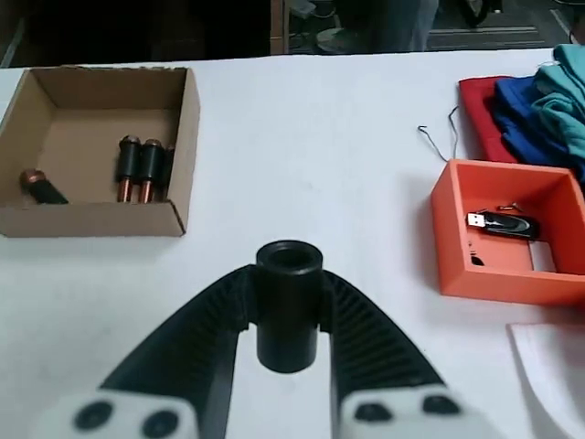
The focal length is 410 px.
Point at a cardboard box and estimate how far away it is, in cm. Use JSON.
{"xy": [91, 219], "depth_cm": 32.0}
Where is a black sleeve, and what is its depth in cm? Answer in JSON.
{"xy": [287, 306], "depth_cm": 12.2}
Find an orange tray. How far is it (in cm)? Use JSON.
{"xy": [511, 275], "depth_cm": 28.6}
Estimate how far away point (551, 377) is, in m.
0.295
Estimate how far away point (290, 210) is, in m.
0.362
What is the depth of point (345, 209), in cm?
36.4
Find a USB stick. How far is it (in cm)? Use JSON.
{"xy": [500, 223], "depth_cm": 34.9}
